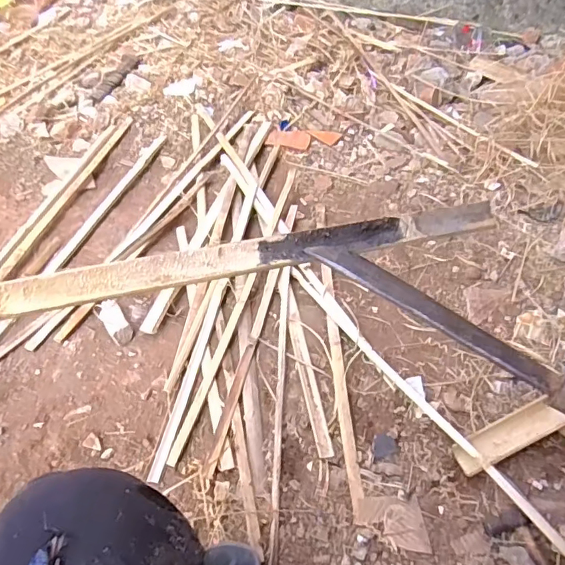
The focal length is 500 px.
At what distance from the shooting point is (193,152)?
1385 millimetres

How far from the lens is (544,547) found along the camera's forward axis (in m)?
0.721

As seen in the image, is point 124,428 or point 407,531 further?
point 124,428

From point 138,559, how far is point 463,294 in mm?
869

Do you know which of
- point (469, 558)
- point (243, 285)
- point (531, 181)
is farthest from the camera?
point (531, 181)

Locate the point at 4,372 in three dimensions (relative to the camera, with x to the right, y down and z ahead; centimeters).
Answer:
(-53.5, 17.3, 95.6)

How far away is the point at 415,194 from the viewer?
1236 millimetres

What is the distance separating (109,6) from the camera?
2050 millimetres

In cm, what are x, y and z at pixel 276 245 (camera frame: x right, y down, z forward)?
(-0.5, -3.1, 42.6)

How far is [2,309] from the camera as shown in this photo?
1.185 ft

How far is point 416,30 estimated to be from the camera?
1.798m

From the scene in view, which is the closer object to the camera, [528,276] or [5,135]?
[528,276]

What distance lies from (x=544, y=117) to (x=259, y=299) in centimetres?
89.4

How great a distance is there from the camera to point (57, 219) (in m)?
1.225

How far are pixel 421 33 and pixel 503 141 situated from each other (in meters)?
0.725

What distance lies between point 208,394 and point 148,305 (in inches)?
10.07

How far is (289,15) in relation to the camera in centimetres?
176.7

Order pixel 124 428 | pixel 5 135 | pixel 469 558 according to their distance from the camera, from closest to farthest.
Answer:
pixel 469 558 → pixel 124 428 → pixel 5 135

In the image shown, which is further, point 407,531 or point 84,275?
point 407,531

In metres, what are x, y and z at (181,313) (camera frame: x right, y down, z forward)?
(-0.205, 0.064, 1.010)

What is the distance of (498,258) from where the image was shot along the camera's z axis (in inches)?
43.64

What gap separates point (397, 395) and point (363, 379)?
68 mm

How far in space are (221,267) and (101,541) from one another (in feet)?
0.725
